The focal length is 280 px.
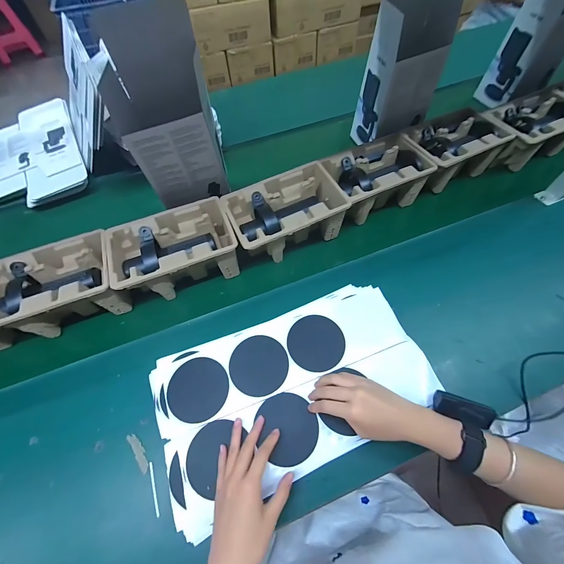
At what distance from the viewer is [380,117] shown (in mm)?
676

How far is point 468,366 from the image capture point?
46.5cm

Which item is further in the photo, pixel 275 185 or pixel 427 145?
pixel 427 145

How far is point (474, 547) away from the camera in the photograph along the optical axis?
0.744 feet

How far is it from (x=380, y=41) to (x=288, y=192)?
1.283ft

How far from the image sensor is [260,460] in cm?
35.1

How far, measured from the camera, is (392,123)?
26.48 inches

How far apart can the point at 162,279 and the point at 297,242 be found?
28.8cm

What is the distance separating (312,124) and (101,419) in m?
0.916

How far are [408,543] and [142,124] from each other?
0.776 meters

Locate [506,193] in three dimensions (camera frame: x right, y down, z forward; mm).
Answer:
(574, -225, 702)

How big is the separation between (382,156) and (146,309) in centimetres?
62.2

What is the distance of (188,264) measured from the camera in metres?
0.483

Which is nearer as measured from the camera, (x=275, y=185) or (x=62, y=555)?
(x=62, y=555)

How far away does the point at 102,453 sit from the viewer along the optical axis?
16.78 inches

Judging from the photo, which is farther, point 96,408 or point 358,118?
point 358,118

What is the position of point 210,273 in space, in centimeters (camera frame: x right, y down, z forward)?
(-15.4, -1.8, 59.0)

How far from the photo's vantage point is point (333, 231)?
0.592 metres

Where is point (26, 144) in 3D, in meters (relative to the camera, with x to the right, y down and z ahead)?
(-0.765, -0.410, 0.824)

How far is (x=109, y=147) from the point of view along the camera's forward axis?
68.7 centimetres

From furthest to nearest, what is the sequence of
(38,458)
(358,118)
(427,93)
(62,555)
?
(358,118) > (427,93) > (38,458) > (62,555)

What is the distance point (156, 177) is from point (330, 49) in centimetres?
169.1

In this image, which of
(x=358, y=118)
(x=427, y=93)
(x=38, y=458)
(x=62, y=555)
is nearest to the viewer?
(x=62, y=555)
